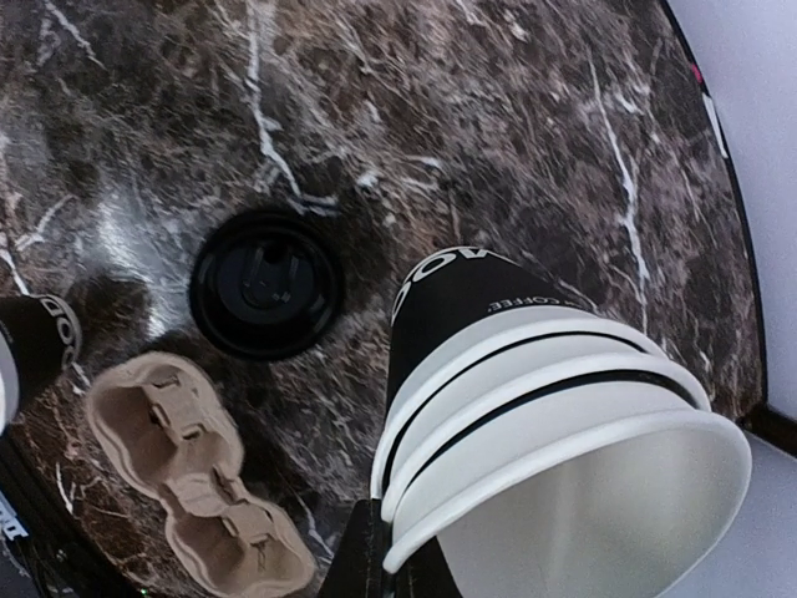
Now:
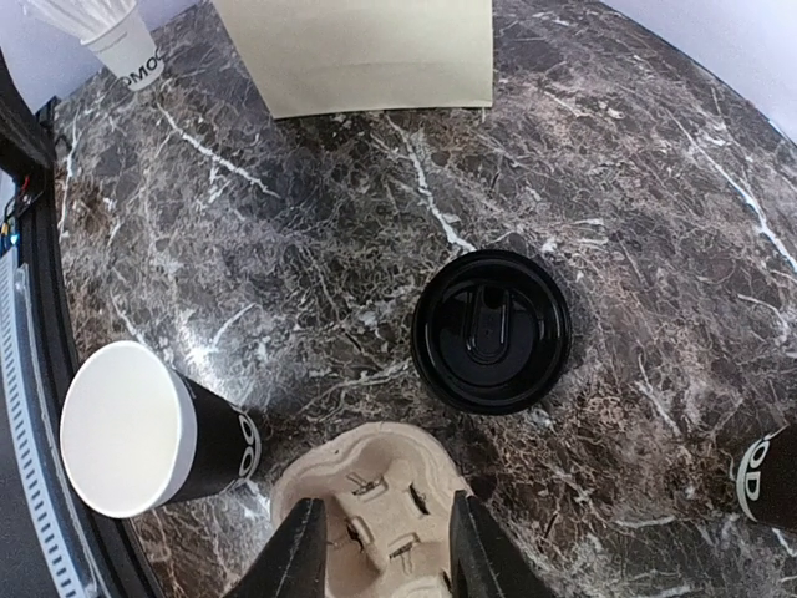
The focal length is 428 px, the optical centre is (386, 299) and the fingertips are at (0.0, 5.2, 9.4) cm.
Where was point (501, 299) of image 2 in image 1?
[282, 256]
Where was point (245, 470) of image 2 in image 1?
[68, 363]
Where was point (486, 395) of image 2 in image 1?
[253, 340]
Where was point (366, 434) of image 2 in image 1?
[151, 361]
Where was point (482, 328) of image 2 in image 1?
[259, 278]
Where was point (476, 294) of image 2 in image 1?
[257, 248]
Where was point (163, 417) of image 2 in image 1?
out of view
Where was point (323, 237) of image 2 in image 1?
[139, 126]
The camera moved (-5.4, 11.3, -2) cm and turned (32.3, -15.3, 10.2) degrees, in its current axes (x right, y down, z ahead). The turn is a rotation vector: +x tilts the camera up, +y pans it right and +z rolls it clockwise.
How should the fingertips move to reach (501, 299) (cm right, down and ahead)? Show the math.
Same point in image 1: (282, 256)
Lens distortion: small
Without the rotation = (282, 256) rotated by (-32.3, 15.3, -10.2) degrees = (413, 522)
Parallax in y = 522 - 299 = 223 px
Pixels from centre = 522 - 299 = 223 px
Depth = (focal length * move down - pixels from centre * move ahead) / parallax = (428 * 11.3 - 223 * (-2)) / 223 = (4836.4 - (-446)) / 223 = 5282.4 / 223 = 23.7 cm
Right of the camera = (x - centre x) * depth / focal length = (501 - 386) * 23.7 / 428 = 6.4 cm
Down from the camera = (y - centre y) * depth / focal length = (299 - 299) * 23.7 / 428 = 0.0 cm
From the fingertips = (right, down, depth) - fingertips = (6.4, 0.0, 23.7) - (0.0, 5.2, 9.4) = (6.4, -5.2, 14.3) cm
If I closed now, would that point be between the fingertips? no
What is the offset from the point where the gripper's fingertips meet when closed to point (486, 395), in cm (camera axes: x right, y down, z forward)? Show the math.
Same point in image 1: (253, 340)
Lens distortion: small
Without the rotation = (253, 340) rotated by (-32.3, 15.3, -10.2) degrees = (392, 641)
Parallax in y = 641 - 395 = 246 px
Pixels from centre = 641 - 299 = 342 px
Depth = (focal length * move down - pixels from centre * move ahead) / parallax = (428 * 11.3 - 342 * (-2)) / 246 = (4836.4 - (-684)) / 246 = 5520.4 / 246 = 22.4 cm
Right of the camera ≈ 5.4 cm
Down from the camera ≈ 5.2 cm
From the fingertips = (right, down, depth) - fingertips = (5.4, 5.2, 22.4) - (0.0, 5.2, 9.4) = (5.4, 0.0, 13.0) cm
If I closed now, would that point be between the fingertips? no
